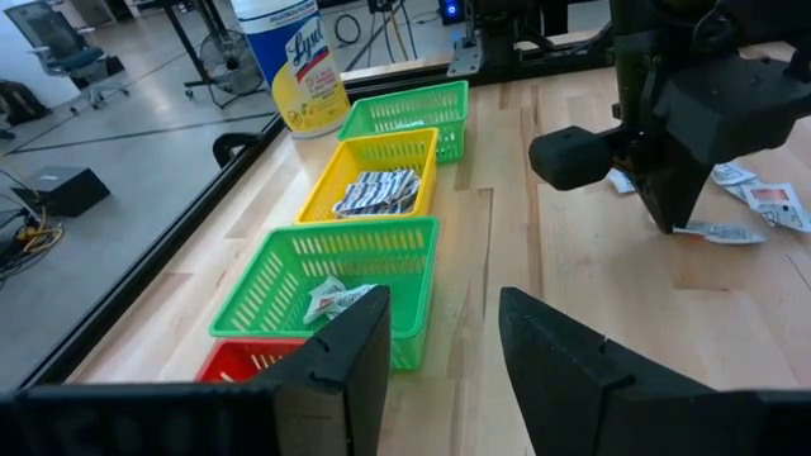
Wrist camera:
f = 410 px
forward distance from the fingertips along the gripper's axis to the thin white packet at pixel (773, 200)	216 millimetres
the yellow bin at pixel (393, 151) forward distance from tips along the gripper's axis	372 millimetres
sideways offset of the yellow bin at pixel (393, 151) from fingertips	30 millimetres to the left
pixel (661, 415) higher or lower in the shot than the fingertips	lower
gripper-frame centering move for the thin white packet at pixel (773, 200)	278 millimetres to the right; 31 millimetres down
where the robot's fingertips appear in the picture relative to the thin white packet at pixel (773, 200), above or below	below
